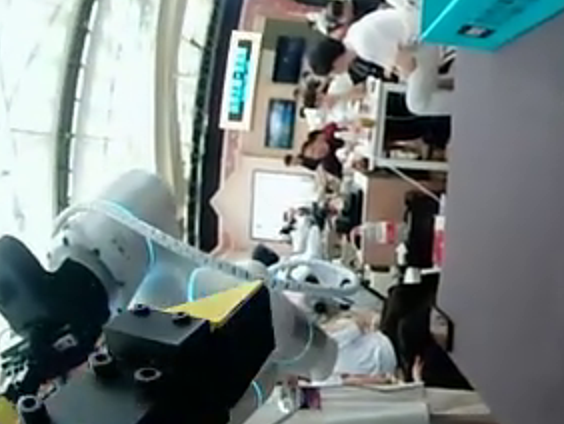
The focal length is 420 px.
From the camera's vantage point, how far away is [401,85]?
2.576m

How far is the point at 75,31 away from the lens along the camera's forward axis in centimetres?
541.0

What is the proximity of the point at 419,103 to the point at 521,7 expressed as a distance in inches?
77.89

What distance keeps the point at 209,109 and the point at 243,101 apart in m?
0.672

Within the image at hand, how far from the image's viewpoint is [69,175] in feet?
19.695

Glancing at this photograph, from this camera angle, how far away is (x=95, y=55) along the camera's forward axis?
229.51 inches

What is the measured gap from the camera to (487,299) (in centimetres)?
67.0

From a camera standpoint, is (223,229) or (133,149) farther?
(223,229)

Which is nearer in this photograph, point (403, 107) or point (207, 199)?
point (403, 107)

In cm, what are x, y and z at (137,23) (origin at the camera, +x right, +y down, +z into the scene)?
(-247.4, -273.7, 592.2)

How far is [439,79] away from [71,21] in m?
5.523

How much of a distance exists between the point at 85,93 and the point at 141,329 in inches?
271.16

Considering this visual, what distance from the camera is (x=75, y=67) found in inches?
222.12

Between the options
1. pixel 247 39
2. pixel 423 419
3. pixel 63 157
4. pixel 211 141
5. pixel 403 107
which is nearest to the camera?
pixel 423 419

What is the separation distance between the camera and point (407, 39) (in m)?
2.125

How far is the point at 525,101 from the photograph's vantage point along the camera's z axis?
531mm

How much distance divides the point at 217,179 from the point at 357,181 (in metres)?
4.589

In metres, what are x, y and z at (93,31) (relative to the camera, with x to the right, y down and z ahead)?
(-3.153, -2.520, 5.704)

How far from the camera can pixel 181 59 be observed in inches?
266.72

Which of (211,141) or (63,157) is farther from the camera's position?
(211,141)

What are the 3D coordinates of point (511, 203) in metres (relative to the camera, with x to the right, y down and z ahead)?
(0.350, -0.007, 0.582)

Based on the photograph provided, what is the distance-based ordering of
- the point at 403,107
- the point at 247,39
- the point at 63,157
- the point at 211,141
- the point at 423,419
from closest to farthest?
the point at 423,419 < the point at 403,107 < the point at 63,157 < the point at 247,39 < the point at 211,141

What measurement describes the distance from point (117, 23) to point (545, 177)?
6698 millimetres
